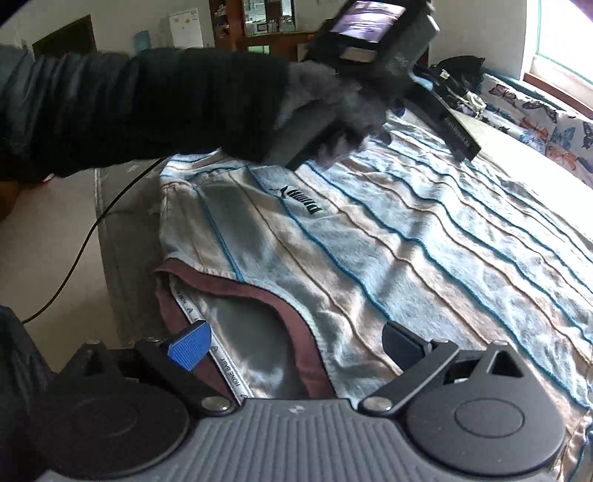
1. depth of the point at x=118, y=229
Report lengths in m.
Depth: 0.253 m.
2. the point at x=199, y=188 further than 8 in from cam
Yes
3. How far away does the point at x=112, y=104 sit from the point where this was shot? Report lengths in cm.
The camera is 15.2 cm from the point at x=112, y=104.
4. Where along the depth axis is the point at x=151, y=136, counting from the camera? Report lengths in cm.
Looks like 18.5 cm.
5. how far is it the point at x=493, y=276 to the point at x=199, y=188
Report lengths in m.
Straight line: 0.295 m.
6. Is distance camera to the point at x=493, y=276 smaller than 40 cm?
Yes
